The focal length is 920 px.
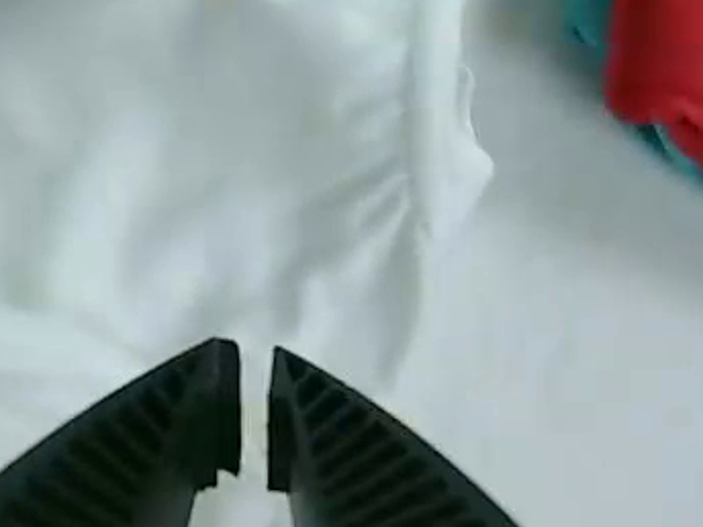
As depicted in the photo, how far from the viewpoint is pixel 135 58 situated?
22.9 centimetres

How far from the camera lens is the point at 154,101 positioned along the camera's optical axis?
0.231m

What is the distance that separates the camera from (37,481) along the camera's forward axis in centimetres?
10.1

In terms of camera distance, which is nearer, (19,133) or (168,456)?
(168,456)

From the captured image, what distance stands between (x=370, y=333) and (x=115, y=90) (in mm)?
92

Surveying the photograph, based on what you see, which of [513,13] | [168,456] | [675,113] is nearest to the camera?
[168,456]

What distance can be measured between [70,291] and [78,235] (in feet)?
0.046

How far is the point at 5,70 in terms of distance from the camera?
222 millimetres

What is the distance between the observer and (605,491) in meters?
0.263

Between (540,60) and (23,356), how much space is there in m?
0.157

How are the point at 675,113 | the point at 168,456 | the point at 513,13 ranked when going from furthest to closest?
the point at 513,13
the point at 675,113
the point at 168,456

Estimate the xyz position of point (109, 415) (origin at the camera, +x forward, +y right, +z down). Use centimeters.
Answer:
(11.5, -3.1, 1.9)

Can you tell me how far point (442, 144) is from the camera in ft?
0.814

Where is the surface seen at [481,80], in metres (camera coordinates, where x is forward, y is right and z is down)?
(0.250, 0.035, -0.049)

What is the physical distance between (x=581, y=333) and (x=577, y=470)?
38 millimetres

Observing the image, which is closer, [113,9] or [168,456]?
[168,456]

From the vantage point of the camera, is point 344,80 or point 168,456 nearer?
point 168,456

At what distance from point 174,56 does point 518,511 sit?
0.501 feet

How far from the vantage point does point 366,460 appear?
0.109 metres

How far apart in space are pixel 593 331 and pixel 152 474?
0.587ft

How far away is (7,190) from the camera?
0.224 m

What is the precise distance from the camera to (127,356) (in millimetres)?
233

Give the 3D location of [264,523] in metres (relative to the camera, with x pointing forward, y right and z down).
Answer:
(0.242, -0.023, 0.068)
